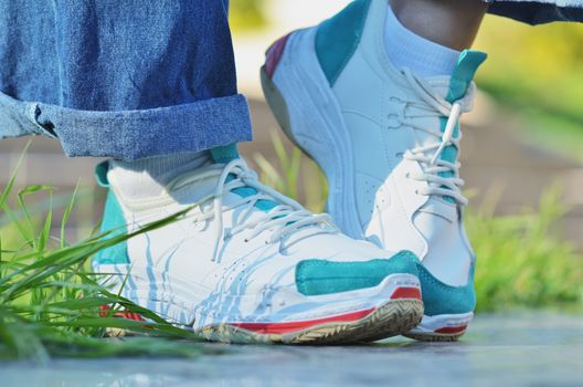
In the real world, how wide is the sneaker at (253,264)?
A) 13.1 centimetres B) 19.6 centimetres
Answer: A
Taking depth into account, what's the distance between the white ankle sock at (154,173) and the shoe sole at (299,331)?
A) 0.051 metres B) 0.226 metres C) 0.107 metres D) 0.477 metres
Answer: B
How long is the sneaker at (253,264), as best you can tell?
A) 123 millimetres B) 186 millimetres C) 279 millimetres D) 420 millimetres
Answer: C
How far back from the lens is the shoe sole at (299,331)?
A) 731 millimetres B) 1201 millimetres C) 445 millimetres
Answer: B
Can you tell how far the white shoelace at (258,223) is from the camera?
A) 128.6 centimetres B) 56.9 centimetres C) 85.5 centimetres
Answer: A
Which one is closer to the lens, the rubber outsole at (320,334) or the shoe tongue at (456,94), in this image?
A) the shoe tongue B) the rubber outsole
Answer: B
